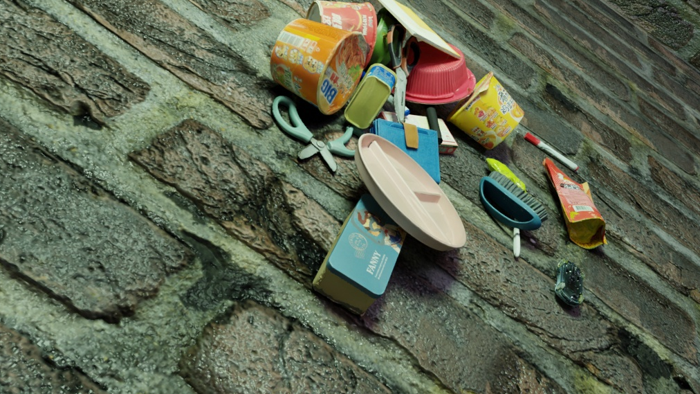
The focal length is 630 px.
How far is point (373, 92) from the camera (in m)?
1.097
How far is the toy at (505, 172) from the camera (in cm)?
124.4
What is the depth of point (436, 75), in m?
1.266
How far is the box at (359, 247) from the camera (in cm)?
87.7
